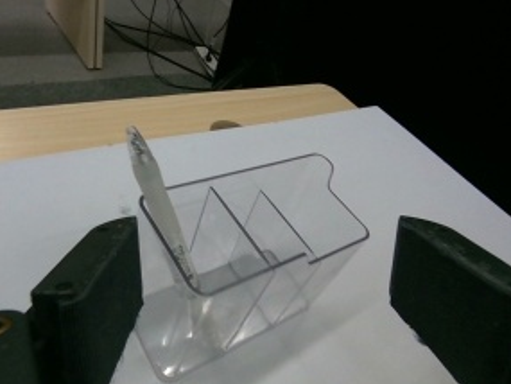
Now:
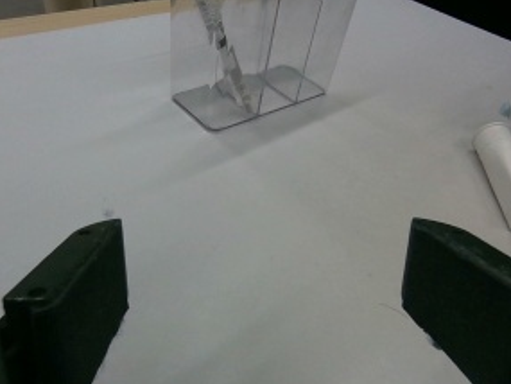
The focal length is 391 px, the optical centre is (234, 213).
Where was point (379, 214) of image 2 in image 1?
out of view
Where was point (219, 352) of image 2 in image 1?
out of view
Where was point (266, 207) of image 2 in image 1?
out of view
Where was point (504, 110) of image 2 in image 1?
hidden
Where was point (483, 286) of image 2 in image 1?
on the gripper
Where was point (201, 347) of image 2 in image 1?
out of view
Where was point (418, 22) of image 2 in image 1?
[423, 178]
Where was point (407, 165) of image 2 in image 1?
out of view
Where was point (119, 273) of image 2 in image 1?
on the gripper
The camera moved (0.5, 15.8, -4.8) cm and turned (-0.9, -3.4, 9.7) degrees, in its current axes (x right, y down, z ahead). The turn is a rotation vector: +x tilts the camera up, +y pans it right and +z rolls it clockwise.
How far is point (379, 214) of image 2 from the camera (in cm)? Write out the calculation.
In image 1: out of view, so can't triangulate
Depth ~ 24.2 cm
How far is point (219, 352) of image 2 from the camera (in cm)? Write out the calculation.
In image 1: out of view, so can't triangulate
Depth ~ 17.0 cm
